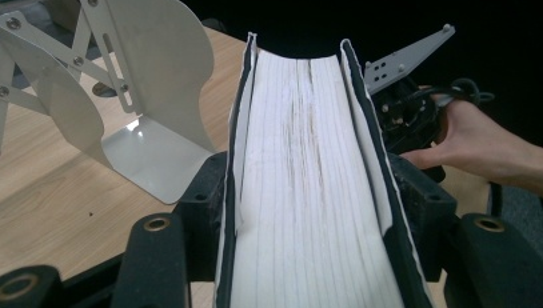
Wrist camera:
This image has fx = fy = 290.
How long would a straight line from the spot at <498, 236> to the spot at <162, 104> be?
1: 72.8 centimetres
2: 155.3 centimetres
3: 34.1 centimetres
4: 331.2 centimetres
3
Which object lies further away from the lens, the spot at <50, 166> or the spot at <84, 246>?
1: the spot at <50, 166>
2: the spot at <84, 246>
1
Range to the spot at <224, 118>?
1: 131.8 centimetres
2: 72.5 centimetres
3: 39.9 centimetres
4: 21.9 centimetres
3
Range to the spot at <162, 104>?
1: 53.5 centimetres
2: 34.3 centimetres
2
Compare the depth of the spot at <498, 236> and the spot at <114, 200>; which is closer to the camera?
1: the spot at <498, 236>
2: the spot at <114, 200>
1
